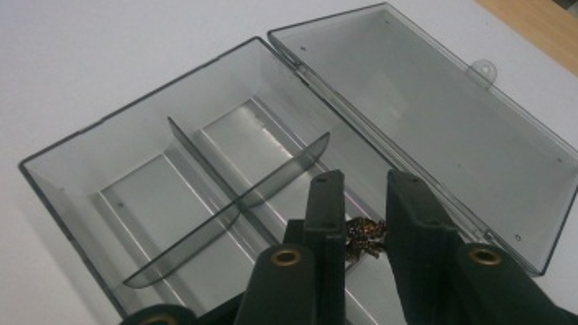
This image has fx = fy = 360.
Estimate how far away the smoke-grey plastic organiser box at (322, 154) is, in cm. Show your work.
Real span ≈ 28.7 cm
Opposite edges: (32, 188), (546, 128)
Apparent span = √((546 - 32)² + (188 - 128)²) = 517 px
Distance = focal length × real span / apparent span = 360 × 28.7 / 517 = 20.0 cm
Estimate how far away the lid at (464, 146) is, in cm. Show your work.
Real span ≈ 21.5 cm
Opposite edges: (312, 21), (560, 225)
Apparent span = √((560 - 312)² + (225 - 21)²) = 321 px
Distance = focal length × real span / apparent span = 360 × 21.5 / 321 = 24.1 cm
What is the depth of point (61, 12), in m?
0.239
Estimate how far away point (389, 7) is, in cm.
27.8
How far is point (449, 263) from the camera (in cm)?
7.0
